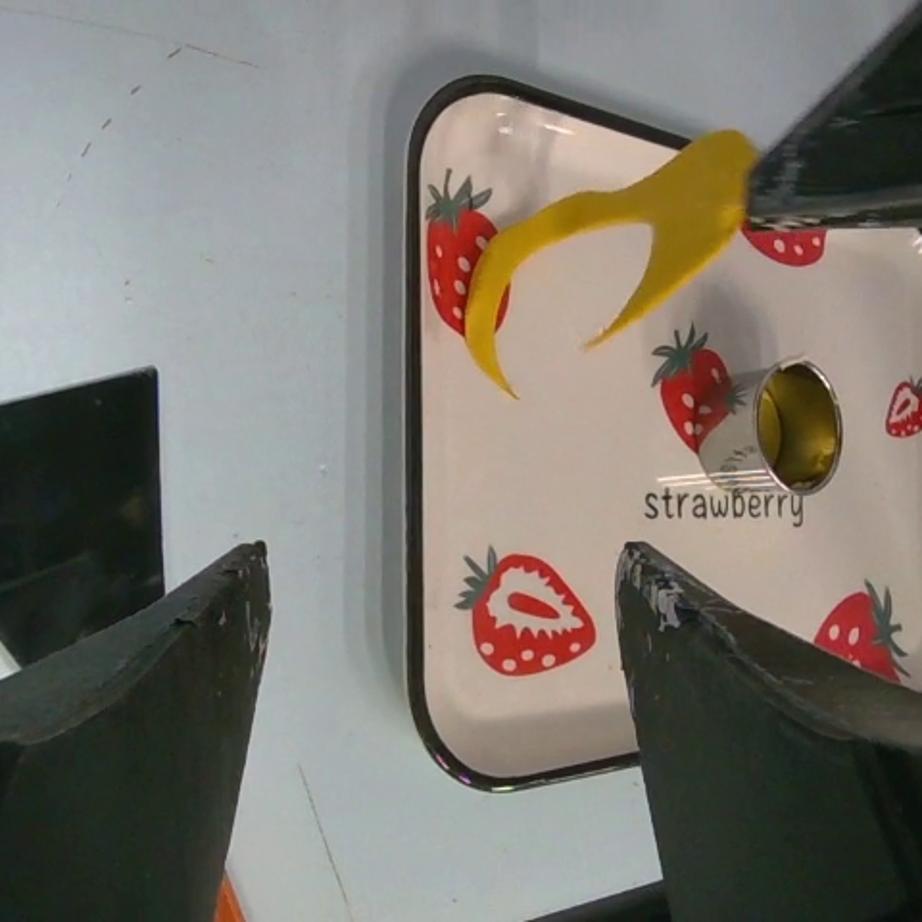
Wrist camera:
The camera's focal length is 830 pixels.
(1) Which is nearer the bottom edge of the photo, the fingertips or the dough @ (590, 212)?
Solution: The fingertips.
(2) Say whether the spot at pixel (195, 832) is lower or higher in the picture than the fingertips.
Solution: Lower.
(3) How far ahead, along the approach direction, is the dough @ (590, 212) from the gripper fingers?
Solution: 7 in.
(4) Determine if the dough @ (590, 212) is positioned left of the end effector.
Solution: Nope.
